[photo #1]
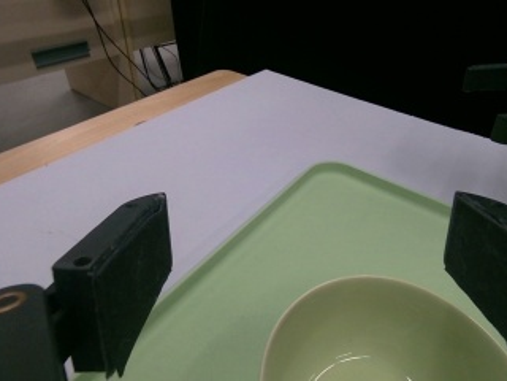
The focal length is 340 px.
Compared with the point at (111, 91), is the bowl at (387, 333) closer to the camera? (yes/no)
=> yes
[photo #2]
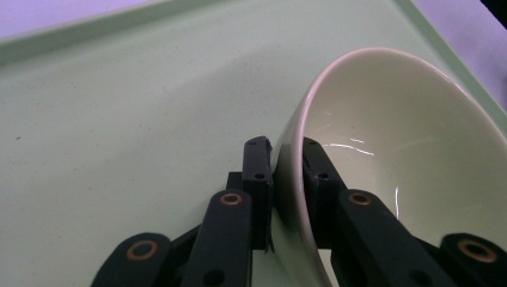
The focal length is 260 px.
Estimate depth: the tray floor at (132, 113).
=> 12.1 cm
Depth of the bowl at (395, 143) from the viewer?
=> 13.8 cm
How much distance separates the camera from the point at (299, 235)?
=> 6.9 cm
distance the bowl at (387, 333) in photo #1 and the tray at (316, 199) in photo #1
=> 16.2 cm
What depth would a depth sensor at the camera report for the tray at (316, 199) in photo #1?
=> 34.0 cm
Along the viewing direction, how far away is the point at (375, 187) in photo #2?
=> 14.6 cm
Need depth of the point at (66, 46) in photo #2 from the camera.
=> 11.8 cm
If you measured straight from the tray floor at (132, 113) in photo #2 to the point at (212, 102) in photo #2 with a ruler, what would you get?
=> 4.1 cm
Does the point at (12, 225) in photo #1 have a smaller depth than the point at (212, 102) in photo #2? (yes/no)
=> no
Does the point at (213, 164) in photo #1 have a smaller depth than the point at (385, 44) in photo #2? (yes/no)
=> no
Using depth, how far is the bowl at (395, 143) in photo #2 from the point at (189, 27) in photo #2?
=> 13.3 cm
